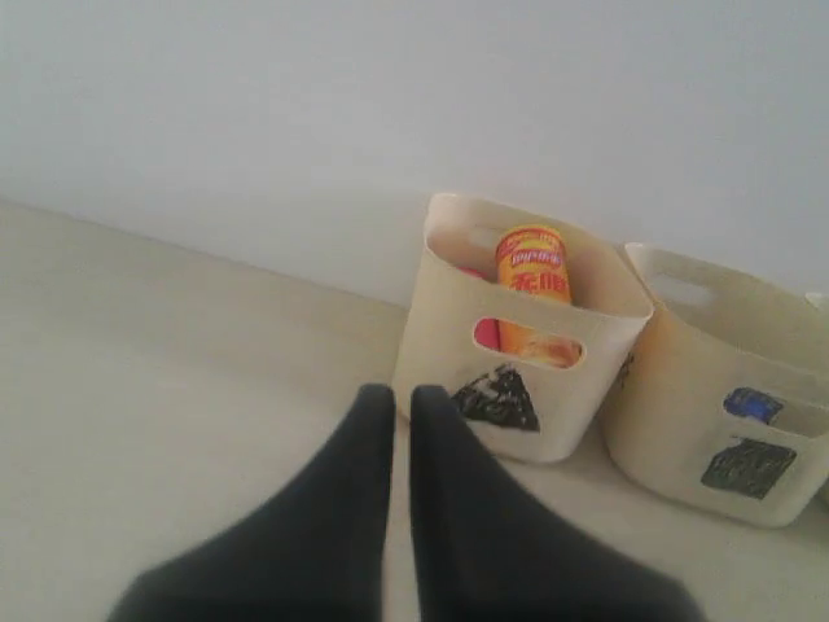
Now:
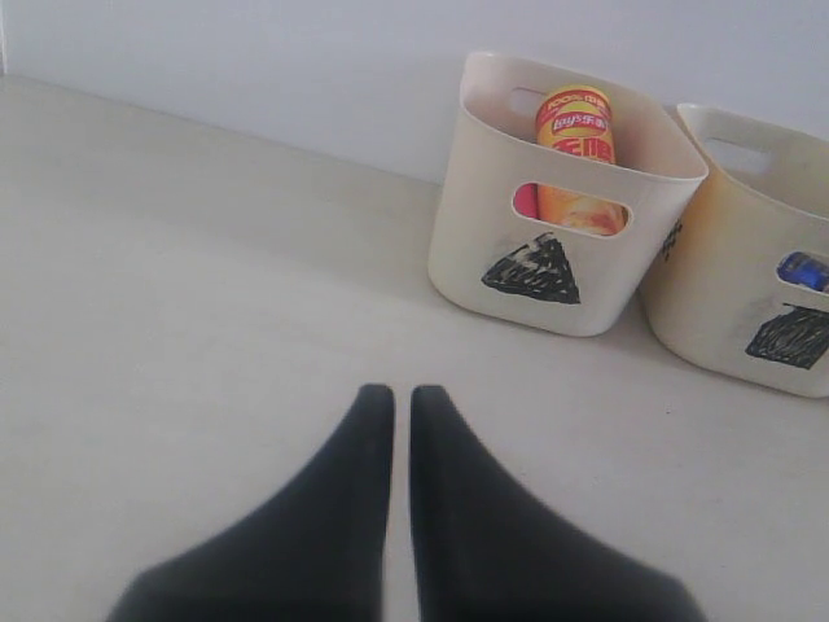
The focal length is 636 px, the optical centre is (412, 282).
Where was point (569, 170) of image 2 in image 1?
[525, 307]
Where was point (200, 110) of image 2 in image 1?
[177, 237]
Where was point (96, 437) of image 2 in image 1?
[49, 576]
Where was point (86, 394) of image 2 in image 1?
[41, 529]
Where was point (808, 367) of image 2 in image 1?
[761, 497]
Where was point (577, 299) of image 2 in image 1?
[536, 427]
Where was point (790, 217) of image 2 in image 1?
[730, 353]
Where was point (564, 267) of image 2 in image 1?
[523, 396]
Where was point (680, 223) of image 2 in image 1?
[631, 356]
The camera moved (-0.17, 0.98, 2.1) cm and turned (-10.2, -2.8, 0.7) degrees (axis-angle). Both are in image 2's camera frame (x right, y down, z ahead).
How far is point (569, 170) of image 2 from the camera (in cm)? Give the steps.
In image 1: (525, 307)
Lens distortion: small
Without the rotation = (525, 307) rotated by (10.2, 2.8, -0.7) degrees = (558, 191)
Shift in y = 191 - 170 = 21 px
Pixels from centre = 191 - 282 = -91 px
Depth = (focal length * move down - pixels from centre * move ahead) / shift = (636 * 0.98 - (-91) * 2.1) / 21 = (623.28 - (-191.1)) / 21 = 814.38 / 21 = 38.8 cm
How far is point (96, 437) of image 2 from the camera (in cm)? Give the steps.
In image 1: (49, 576)
Lens distortion: small
Without the rotation = (49, 576) rotated by (10.2, 2.8, -0.7) degrees = (112, 446)
Shift in x = 112 - 96 = 16 px
Pixels from centre = 112 - 412 = -300 px
Depth = (focal length * move right - pixels from centre * move ahead) / shift = (636 * (-0.17) - (-300) * 2.1) / 16 = (-108.12 - (-630)) / 16 = 521.88 / 16 = 32.6 cm
